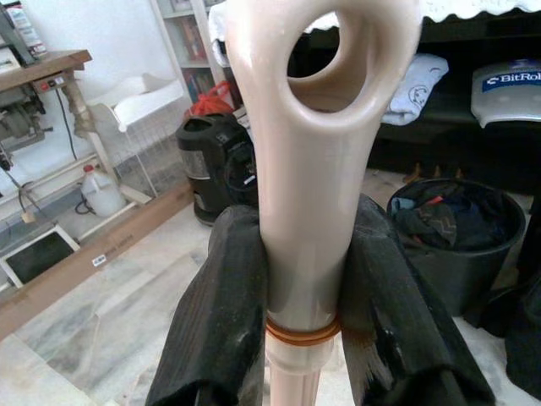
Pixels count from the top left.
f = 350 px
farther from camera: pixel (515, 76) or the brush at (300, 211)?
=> My answer is pixel (515, 76).
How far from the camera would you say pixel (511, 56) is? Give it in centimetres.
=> About 83.8 cm.
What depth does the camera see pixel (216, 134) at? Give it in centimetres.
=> Estimated at 115.7 cm.
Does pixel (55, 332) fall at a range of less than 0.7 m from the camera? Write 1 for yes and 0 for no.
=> 0
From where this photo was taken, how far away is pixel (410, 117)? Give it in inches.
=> I'd say 32.9 in.
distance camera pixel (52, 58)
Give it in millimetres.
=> Roughly 1177 mm.
